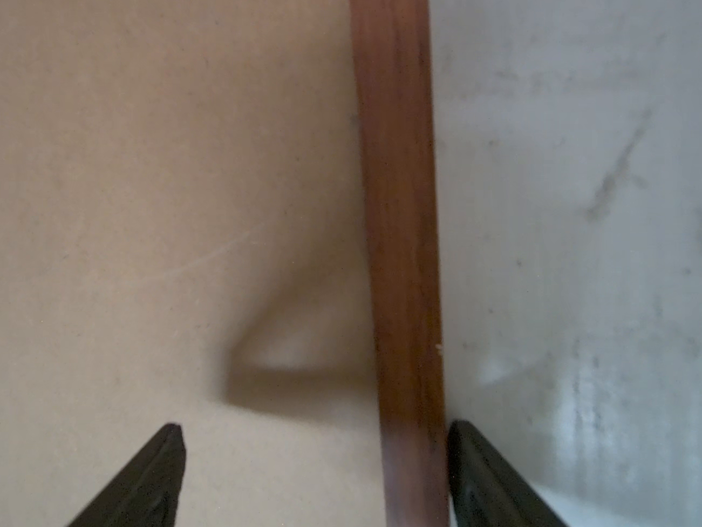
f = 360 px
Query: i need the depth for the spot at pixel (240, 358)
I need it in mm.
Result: 113
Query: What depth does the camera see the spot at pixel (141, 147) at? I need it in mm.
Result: 99
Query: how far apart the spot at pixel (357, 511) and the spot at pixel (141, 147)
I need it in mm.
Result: 122
